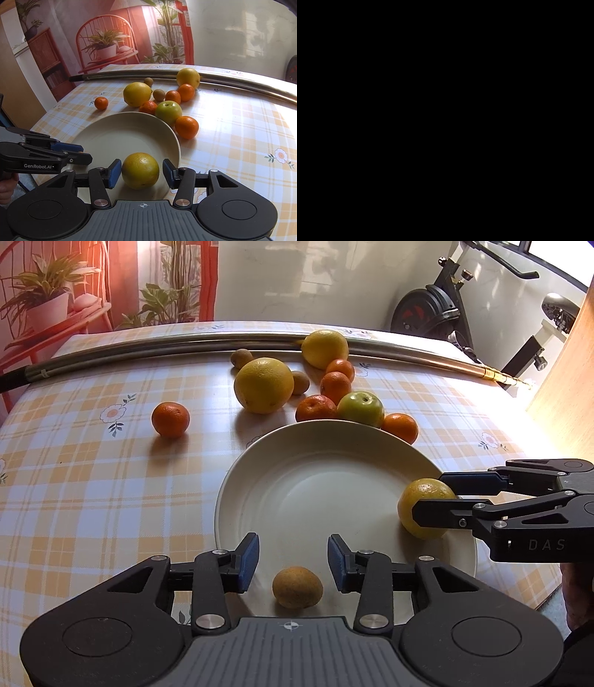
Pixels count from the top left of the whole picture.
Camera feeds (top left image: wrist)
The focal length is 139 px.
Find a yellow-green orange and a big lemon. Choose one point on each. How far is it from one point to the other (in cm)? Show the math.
Yellow-green orange: at (140, 170), depth: about 12.8 cm
Big lemon: at (137, 94), depth: about 28.2 cm
Gap across the image: about 11.3 cm
Depth gap = 28.2 - 12.8 = 15.4 cm
Total distance = sqrt(gap across the image^2 + depth gap^2) = sqrt(11.3^2 + 15.4^2) = 19.1 cm
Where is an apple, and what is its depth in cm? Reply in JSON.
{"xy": [168, 113], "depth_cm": 22.3}
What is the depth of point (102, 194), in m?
0.066
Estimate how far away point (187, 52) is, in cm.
100.8
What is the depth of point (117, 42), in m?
0.834
